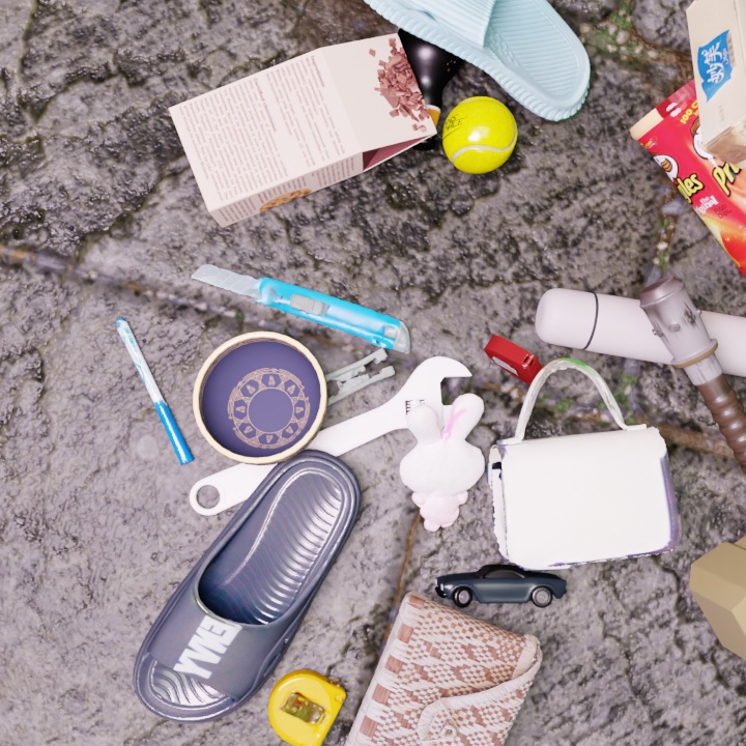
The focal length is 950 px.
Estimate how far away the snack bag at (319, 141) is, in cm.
82.6
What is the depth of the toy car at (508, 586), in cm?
82.8
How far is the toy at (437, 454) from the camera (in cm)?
82.9
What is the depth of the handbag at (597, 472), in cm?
82.5
